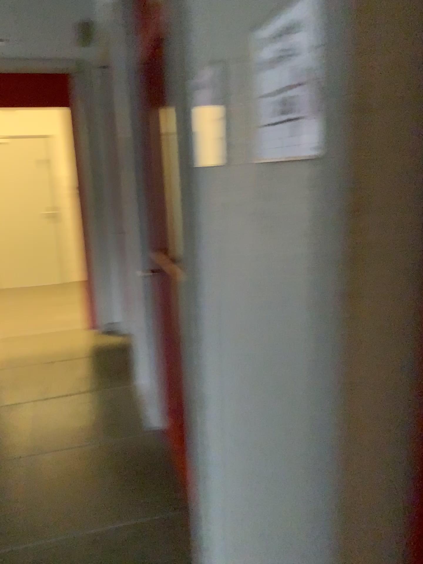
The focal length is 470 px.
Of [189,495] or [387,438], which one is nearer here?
[387,438]

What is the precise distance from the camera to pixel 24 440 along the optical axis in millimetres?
2721

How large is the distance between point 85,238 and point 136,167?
2522 millimetres

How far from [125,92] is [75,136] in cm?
223

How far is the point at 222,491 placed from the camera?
1.11 meters

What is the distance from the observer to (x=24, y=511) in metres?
2.13

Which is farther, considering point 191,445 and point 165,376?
point 165,376

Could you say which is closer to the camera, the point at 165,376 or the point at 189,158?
the point at 189,158

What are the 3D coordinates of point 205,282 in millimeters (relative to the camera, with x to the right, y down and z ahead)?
(-13, 14, 1075)

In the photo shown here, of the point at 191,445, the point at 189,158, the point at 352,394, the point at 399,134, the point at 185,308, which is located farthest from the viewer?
the point at 191,445

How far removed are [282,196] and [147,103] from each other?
106 cm

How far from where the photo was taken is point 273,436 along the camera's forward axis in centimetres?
79

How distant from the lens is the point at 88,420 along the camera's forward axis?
114 inches

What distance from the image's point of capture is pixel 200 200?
1047 millimetres

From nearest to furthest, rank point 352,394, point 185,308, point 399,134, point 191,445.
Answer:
point 399,134 < point 352,394 < point 185,308 < point 191,445

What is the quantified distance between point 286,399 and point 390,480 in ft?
0.60

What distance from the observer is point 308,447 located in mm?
658

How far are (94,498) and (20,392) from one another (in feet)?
4.66

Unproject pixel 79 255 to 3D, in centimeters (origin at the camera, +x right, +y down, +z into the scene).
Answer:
(-123, -19, 443)

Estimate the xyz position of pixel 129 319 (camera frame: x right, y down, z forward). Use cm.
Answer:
(-46, 25, 271)

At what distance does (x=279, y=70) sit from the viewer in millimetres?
671

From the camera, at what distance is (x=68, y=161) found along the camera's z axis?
4305 millimetres

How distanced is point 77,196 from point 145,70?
3044 millimetres
